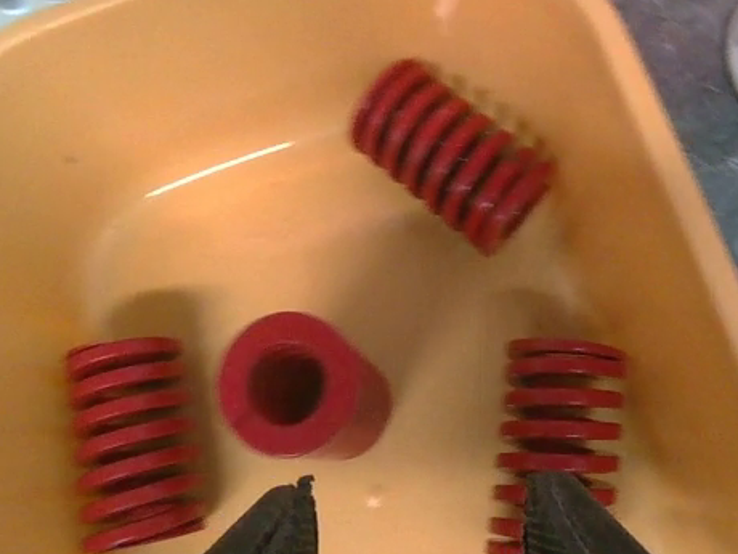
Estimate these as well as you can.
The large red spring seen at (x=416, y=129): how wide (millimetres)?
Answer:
26
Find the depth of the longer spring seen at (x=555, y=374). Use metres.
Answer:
0.15
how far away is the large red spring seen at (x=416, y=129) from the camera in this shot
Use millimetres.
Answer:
160
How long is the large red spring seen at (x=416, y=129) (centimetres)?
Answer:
5
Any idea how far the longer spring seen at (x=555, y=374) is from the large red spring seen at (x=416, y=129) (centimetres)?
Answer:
7
